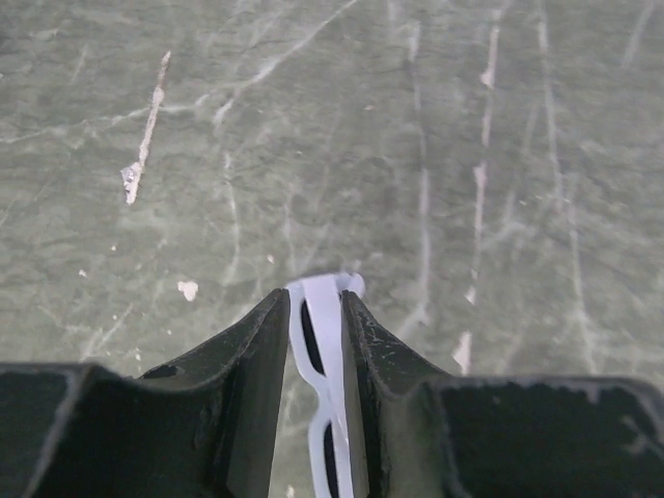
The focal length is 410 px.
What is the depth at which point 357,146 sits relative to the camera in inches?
10.74

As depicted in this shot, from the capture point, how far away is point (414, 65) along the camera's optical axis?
0.28 m

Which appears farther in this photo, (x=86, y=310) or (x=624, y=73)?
(x=624, y=73)

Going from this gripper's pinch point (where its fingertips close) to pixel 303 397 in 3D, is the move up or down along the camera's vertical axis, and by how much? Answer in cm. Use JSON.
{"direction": "down", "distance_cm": 7.1}

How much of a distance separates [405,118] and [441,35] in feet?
0.23

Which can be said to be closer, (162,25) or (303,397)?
(303,397)

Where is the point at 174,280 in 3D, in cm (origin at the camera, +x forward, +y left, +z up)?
(24.9, 9.6, -1.8)

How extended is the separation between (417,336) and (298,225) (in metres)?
0.10

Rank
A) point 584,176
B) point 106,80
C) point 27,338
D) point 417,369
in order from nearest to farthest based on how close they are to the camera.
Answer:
point 417,369 → point 27,338 → point 106,80 → point 584,176

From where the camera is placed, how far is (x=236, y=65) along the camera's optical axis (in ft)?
0.89

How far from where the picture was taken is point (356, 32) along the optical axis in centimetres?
28.4

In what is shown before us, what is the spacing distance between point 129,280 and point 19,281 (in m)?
0.06

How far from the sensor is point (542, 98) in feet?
0.96

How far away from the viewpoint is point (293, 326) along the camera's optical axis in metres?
0.25

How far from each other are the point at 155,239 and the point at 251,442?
0.638 ft

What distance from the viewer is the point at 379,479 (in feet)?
0.21

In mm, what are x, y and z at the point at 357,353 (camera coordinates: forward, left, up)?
(89, -6, -22)

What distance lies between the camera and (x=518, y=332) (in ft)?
0.88

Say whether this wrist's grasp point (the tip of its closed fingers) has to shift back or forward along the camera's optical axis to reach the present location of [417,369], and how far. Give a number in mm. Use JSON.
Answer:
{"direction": "back", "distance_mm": 71}

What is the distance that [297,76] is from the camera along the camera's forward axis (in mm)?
275

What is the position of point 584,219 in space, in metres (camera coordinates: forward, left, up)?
(0.284, -0.179, 0.023)

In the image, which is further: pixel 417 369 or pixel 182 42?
pixel 182 42

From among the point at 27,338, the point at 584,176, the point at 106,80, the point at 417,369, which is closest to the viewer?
the point at 417,369

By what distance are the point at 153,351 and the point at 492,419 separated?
0.809 feet

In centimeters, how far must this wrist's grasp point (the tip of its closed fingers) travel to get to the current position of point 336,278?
9.7

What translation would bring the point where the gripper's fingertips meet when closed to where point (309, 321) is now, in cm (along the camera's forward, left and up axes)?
(10.2, 1.4, -2.4)

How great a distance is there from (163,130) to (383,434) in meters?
0.26
